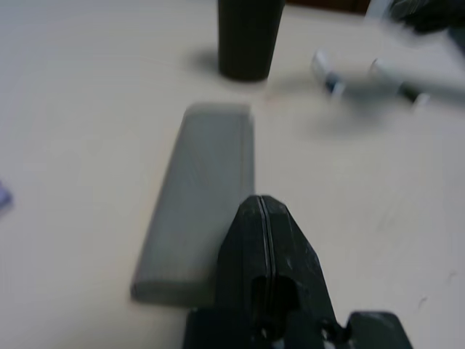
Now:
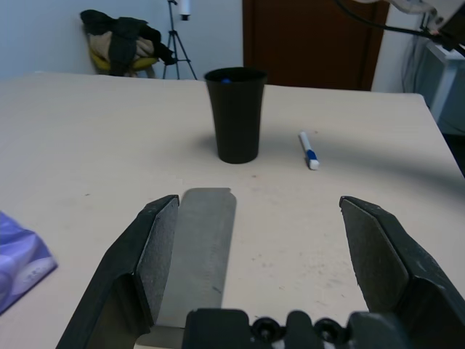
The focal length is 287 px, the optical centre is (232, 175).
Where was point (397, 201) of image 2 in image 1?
[438, 135]
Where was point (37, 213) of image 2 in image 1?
out of view
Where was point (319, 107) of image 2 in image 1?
[330, 28]
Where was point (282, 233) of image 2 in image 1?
[313, 165]
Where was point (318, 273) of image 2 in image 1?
[366, 215]
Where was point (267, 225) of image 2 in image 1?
[292, 155]
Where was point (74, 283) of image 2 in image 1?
[40, 222]
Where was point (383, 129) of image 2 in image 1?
[406, 57]
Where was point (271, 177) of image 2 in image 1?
[288, 101]
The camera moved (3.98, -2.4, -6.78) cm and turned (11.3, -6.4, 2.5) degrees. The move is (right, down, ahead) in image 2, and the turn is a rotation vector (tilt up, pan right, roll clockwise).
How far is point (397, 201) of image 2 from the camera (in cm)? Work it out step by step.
Same point in image 1: (438, 135)
Lens distortion: small
Corrected for the turn = (438, 135) rotated by (-11.3, 6.4, -2.5) degrees = (487, 180)
Parallax in x = 487 − 397 = 90 px
Pixels from centre = 487 − 232 = 255 px
Depth = (focal length × move right − pixels from centre × move ahead) ÷ parallax = (287 × 3.98 − 255 × (-6.78)) ÷ 90 = (1142.26 − (-1728.9)) ÷ 90 = 2871.16 ÷ 90 = 31.9 cm
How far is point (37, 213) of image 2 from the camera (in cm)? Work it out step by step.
Same point in image 1: out of view, so can't triangulate
Estimated depth ≈ 32.8 cm
